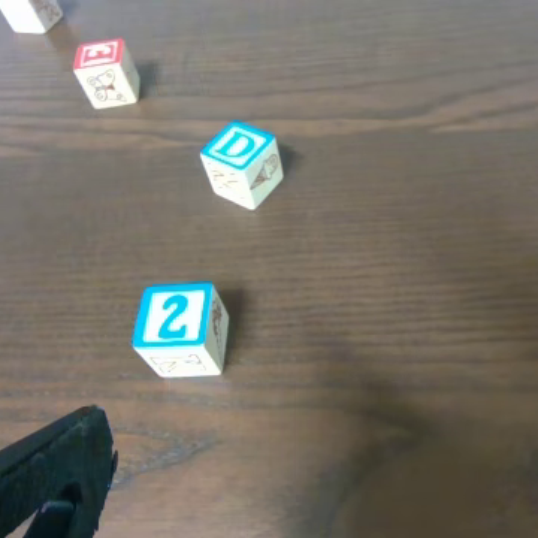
**Question:** right shift needed to reach the cube at (106, 72)?
**Answer:** No.

**Question:** Is the block at (180, 342) left or right of the gripper, and by how much?
**Answer:** Left: 6.3cm.

**Question:** How deep is the cube at (106, 72) relative to the fingertips, in the gripper's pointing direction?
**Answer:** 25.9cm.

